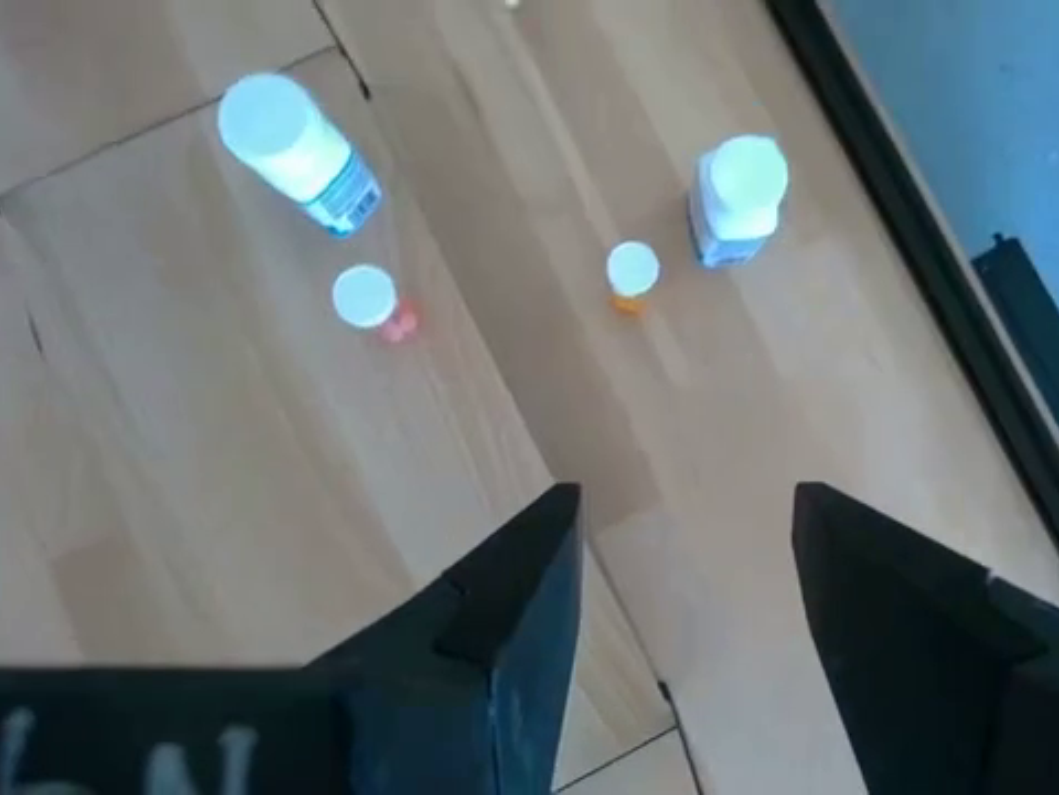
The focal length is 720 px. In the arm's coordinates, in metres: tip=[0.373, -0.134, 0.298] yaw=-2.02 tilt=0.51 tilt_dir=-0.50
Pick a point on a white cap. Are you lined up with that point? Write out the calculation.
White cap: pixel (362, 288)
Spot straight below the gripper: (610, 502)
Gap right in the picture ≈ -0.113 m
Gap up in the picture ≈ 0.093 m
Picture right, in the arm's axes = (cos(yaw), sin(yaw)) = (cos(-2.02), sin(-2.02)) = (-0.434, -0.901)
Picture up, in the arm's axes = (-sin(yaw), cos(yaw)) = (0.901, -0.434)
Move = gap right * picture right + gap up * picture up = -0.113 * (-0.434, -0.901) + 0.093 * (0.901, -0.434) = (0.133, 0.061) m
Goal = tip + move = (0.373, -0.134) + (0.133, 0.061) = (0.506, -0.073) m
Distance to move = sqrt(0.133^2 + 0.061^2) = 0.146 m
Lined up (within 0.02 m)? 0.146 >= 0.02, so no
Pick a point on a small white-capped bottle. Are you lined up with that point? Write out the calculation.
Small white-capped bottle: pixel (281, 135)
Spot straight below the gripper: (610, 502)
Gap right in the picture ≈ -0.142 m
Gap up in the picture ≈ 0.151 m
Picture right, in the arm's axes = (cos(yaw), sin(yaw)) = (cos(-2.02), sin(-2.02)) = (-0.434, -0.901)
Picture up, in the arm's axes = (-sin(yaw), cos(yaw)) = (0.901, -0.434)
Move = gap right * picture right + gap up * picture up = -0.142 * (-0.434, -0.901) + 0.151 * (0.901, -0.434) = (0.198, 0.062) m
Goal = tip + move = (0.373, -0.134) + (0.198, 0.062) = (0.571, -0.072) m
Distance to move = sqrt(0.198^2 + 0.062^2) = 0.207 m
Lined up (within 0.02 m)? 0.207 >= 0.02, so no
